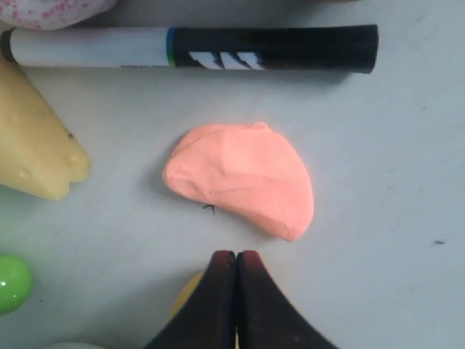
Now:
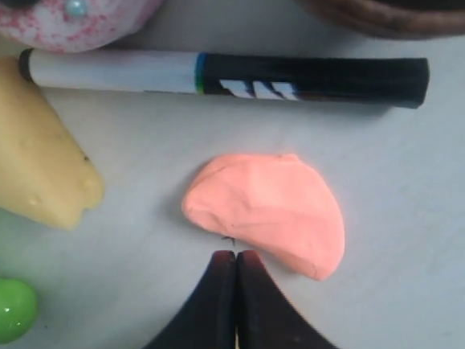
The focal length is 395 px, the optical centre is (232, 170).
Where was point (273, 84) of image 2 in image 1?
[239, 54]
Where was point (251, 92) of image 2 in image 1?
[219, 63]
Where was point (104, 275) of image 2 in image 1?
[93, 247]
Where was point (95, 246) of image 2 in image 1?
[83, 220]
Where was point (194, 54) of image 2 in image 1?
[164, 28]
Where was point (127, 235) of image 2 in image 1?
[113, 207]
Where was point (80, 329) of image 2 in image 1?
[74, 301]
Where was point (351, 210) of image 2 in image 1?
[320, 173]
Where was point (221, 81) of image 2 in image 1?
[191, 53]
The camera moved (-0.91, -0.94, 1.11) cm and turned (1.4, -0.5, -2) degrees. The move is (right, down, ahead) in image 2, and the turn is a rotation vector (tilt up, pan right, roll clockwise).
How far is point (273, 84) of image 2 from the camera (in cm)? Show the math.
Same point in image 1: (239, 54)
Lens distortion: small
With the camera's turn undone = (239, 54) rotated by (-1.4, 0.5, 2) degrees = (246, 65)
Disparity in x = 246 - 273 = -27 px
Pixels from centre = 246 - 232 = 14 px
Depth = (focal length × move right - pixels from centre × move ahead) / disparity = (395 × (-0.91) - 14 × 1.11) / (-27) = (-359.45 - 15.54) / (-27) = -374.99 / (-27) = 13.9 cm
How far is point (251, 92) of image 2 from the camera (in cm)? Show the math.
Same point in image 1: (219, 63)
Lens distortion: small
With the camera's turn undone = (219, 63) rotated by (-1.4, 0.5, 2) degrees = (226, 73)
Disparity in x = 226 - 251 = -25 px
Pixels from centre = 226 - 232 = -6 px
Depth = (focal length × move right - pixels from centre × move ahead) / disparity = (395 × (-0.91) - (-6) × 1.11) / (-25) = (-359.45 - (-6.66)) / (-25) = -352.79 / (-25) = 14.1 cm
